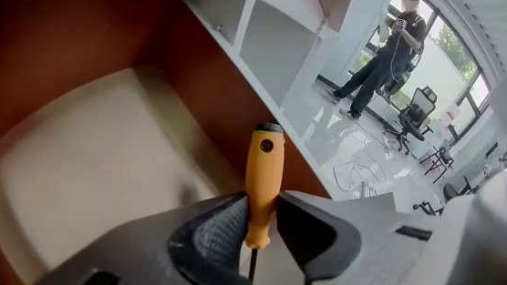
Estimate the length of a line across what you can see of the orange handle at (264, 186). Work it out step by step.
Physical size: about 2.5 cm
Edges: (245, 184), (280, 188)
Size in the image = sqrt((280 - 245)^2 + (188 - 184)^2) = 35 px
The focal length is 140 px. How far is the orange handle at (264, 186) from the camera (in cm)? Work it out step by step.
Distance = focal length * physical size / size in the image = 140 * 2.5 / 35 = 10.0 cm
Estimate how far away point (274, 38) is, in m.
0.566
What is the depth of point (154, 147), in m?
0.122
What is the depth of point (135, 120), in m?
0.116
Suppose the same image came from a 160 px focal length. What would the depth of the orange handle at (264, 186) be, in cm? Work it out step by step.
Distance = focal length * physical size / size in the image = 160 * 2.5 / 35 = 11.4 cm
